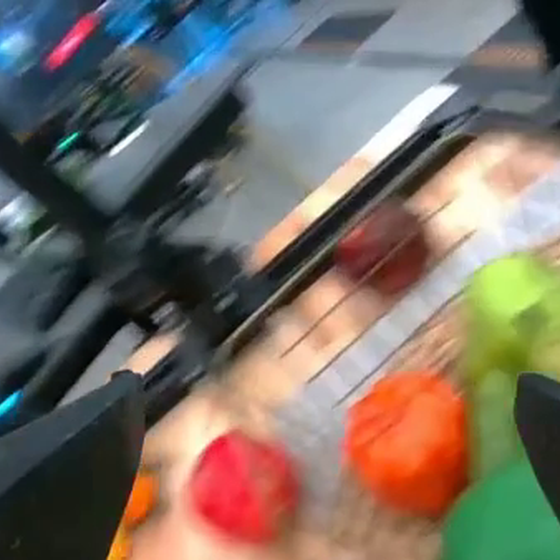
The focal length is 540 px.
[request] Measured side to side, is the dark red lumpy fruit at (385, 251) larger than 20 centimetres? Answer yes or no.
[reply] No.
